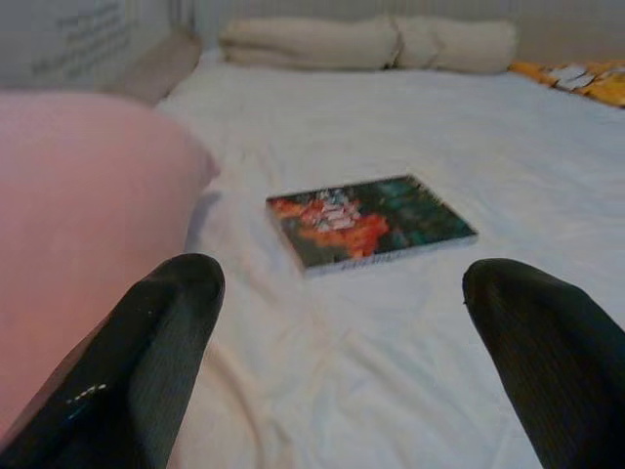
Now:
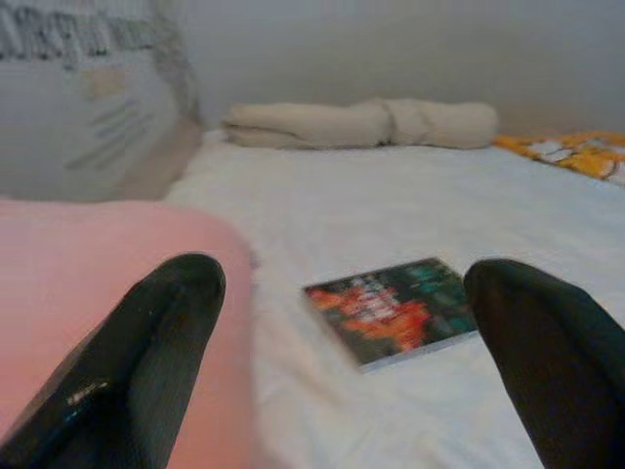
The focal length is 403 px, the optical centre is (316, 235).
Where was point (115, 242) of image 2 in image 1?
[37, 124]
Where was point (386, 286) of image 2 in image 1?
[351, 200]
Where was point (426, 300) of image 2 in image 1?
[389, 214]
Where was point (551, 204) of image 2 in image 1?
[555, 131]
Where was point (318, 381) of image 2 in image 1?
[260, 281]
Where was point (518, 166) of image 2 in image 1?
[530, 93]
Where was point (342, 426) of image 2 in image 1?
[273, 320]
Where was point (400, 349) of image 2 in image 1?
[350, 256]
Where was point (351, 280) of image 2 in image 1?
[318, 193]
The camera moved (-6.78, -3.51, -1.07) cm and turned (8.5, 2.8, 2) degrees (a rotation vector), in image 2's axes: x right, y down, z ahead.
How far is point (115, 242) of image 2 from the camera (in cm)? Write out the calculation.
Match in image 1: (37, 124)
Lens distortion: small
With the camera's turn undone = (37, 124) rotated by (-8.5, -2.8, -2) degrees = (12, 194)
Disparity in x = 12 - 115 = -103 px
Pixels from centre = 12 - 316 = -304 px
Depth = (focal length * move right - pixels from centre * move ahead) / disparity = (403 * (-6.78) - (-304) * (-1.07)) / (-103) = (-2732.34 - 325.28) / (-103) = -3057.62 / (-103) = 29.7 cm
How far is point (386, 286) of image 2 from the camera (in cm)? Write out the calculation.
Match in image 1: (351, 200)
Lens distortion: small
With the camera's turn undone = (351, 200) rotated by (-8.5, -2.8, -2) degrees = (331, 259)
Disparity in x = 331 - 386 = -55 px
Pixels from centre = 331 - 316 = 15 px
Depth = (focal length * move right - pixels from centre * move ahead) / disparity = (403 * (-6.78) - 15 * (-1.07)) / (-55) = (-2732.34 - (-16.05)) / (-55) = -2716.29 / (-55) = 49.4 cm
